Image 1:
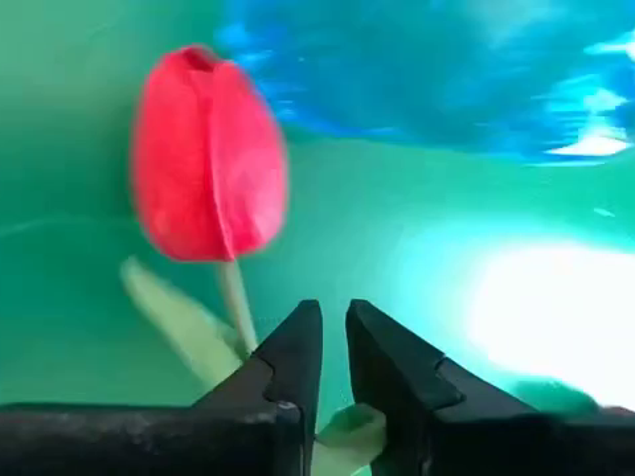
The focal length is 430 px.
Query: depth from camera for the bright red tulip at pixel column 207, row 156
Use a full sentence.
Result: The distance from the camera to the bright red tulip at pixel column 207, row 156 is 90 mm.
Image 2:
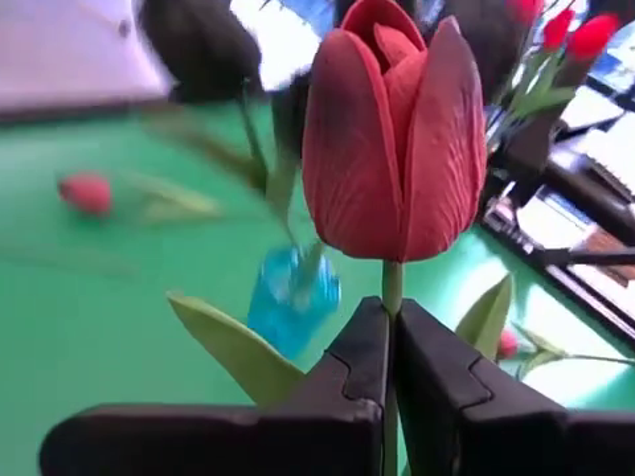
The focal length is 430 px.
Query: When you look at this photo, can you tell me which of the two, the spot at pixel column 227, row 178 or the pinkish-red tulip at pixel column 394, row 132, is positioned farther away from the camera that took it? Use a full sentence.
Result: Between the pinkish-red tulip at pixel column 394, row 132 and the spot at pixel column 227, row 178, the one that lies farther from the camera is the spot at pixel column 227, row 178.
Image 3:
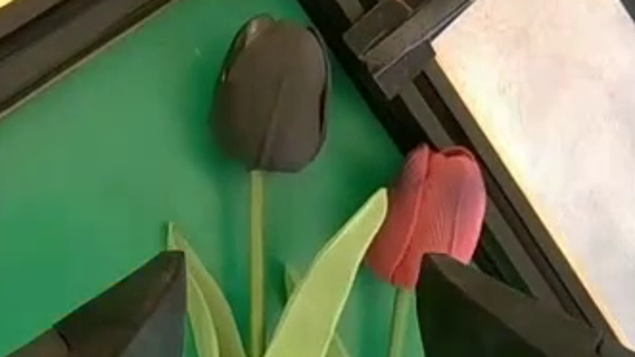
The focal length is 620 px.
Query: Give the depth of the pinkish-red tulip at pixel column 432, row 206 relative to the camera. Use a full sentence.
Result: The pinkish-red tulip at pixel column 432, row 206 is at a depth of 196 mm.
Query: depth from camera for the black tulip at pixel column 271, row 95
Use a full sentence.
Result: The camera is separated from the black tulip at pixel column 271, row 95 by 180 mm.
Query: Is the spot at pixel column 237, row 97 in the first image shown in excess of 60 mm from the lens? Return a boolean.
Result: true
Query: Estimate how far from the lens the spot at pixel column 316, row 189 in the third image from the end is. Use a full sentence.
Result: Along the camera's viewing axis, the spot at pixel column 316, row 189 in the third image from the end is 141 mm out.
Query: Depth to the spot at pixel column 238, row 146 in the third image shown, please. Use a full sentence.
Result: The camera is separated from the spot at pixel column 238, row 146 in the third image shown by 184 mm.
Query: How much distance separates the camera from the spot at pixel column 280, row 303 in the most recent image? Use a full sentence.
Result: The spot at pixel column 280, row 303 in the most recent image has a depth from the camera of 200 mm.
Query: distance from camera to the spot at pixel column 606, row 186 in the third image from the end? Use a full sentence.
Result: The distance from the camera to the spot at pixel column 606, row 186 in the third image from the end is 227 mm.
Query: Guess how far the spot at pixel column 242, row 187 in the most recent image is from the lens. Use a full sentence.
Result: The spot at pixel column 242, row 187 in the most recent image appears at a camera distance of 197 mm.
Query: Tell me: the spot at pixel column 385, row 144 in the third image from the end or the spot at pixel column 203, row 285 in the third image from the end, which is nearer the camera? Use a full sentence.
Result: Between the spot at pixel column 385, row 144 in the third image from the end and the spot at pixel column 203, row 285 in the third image from the end, the lens is nearest to the spot at pixel column 203, row 285 in the third image from the end.
